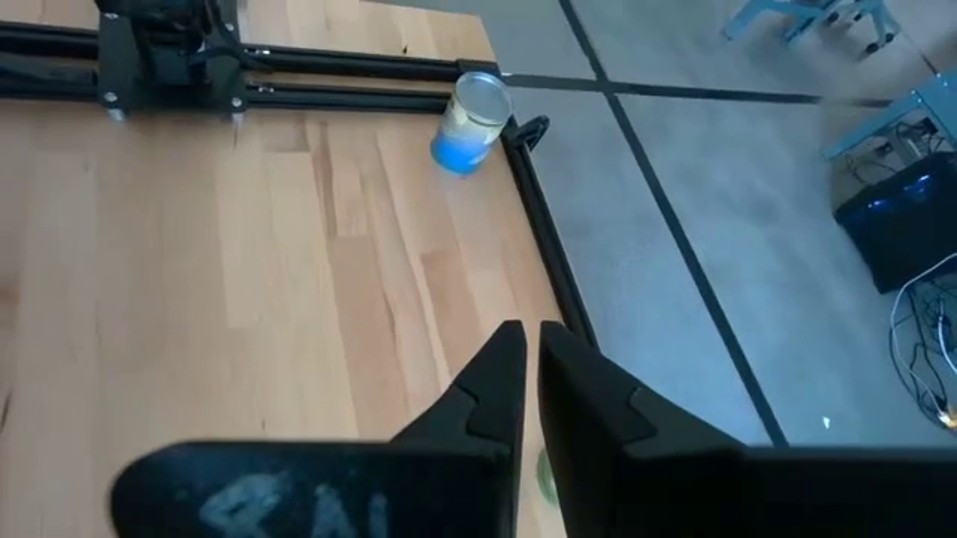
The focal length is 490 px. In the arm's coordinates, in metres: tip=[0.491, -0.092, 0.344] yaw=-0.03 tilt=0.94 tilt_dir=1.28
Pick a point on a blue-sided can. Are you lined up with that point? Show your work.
Blue-sided can: pixel (476, 117)
Where the gripper would land if lowered straight down: (346, 495)
Error right in the picture ≈ 0.073 m
Error up in the picture ≈ 0.352 m
Picture right, in the arm's axes = (cos(yaw), sin(yaw)) = (cos(-0.03), sin(-0.03)) = (1.000, -0.030)
Picture up, in the arm's axes = (-sin(yaw), cos(yaw)) = (0.030, 1.000)
Move = error right × picture right + error up × picture up = 0.073 × (1.000, -0.030) + 0.352 × (0.030, 1.000) = (0.084, 0.350) m
Goal = tip + move = (0.491, -0.092) + (0.084, 0.350) = (0.575, 0.258) m
Length of the move = √(0.084² + 0.350²) = 0.360 m
Lined up (within 0.02 m)? 0.360 ≥ 0.02, so no
